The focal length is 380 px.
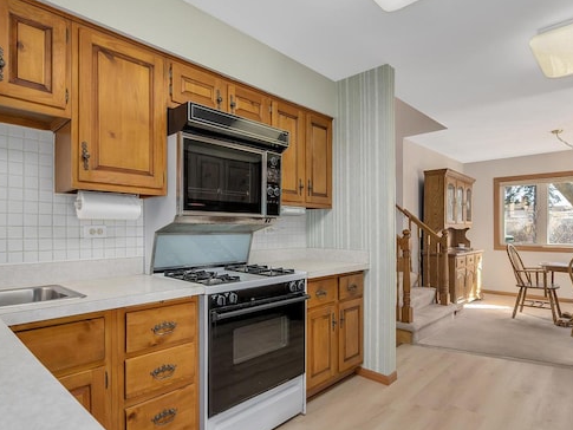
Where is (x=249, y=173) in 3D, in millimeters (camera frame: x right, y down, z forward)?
(-238, -269, 2440)

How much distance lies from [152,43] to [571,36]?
2666 millimetres

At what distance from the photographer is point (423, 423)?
244cm

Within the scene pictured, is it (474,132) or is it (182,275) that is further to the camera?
(474,132)

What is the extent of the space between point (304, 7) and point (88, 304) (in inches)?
77.7

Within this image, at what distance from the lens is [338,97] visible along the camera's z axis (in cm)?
333

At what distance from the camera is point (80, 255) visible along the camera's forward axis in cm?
202

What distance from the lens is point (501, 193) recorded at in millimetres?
7340

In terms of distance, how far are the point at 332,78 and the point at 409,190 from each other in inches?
122

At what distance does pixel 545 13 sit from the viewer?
238 cm

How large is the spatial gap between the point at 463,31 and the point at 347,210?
1.50m

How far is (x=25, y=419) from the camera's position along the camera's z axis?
578mm

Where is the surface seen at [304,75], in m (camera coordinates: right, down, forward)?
(0.13, -1.10, 3.01)

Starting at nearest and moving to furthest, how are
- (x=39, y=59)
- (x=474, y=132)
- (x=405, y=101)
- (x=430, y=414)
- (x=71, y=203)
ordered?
(x=39, y=59) → (x=71, y=203) → (x=430, y=414) → (x=405, y=101) → (x=474, y=132)

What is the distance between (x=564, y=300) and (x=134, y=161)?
7334 mm

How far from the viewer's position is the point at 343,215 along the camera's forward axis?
10.8 ft

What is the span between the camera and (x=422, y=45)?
9.00 ft

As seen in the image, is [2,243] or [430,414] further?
[430,414]

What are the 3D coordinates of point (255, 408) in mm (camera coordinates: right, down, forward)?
(-177, 1097, 2158)

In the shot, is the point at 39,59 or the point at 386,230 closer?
the point at 39,59

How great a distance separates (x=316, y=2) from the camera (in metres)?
2.21

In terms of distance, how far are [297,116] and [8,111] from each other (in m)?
1.90

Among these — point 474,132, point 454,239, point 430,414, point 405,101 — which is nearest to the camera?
point 430,414
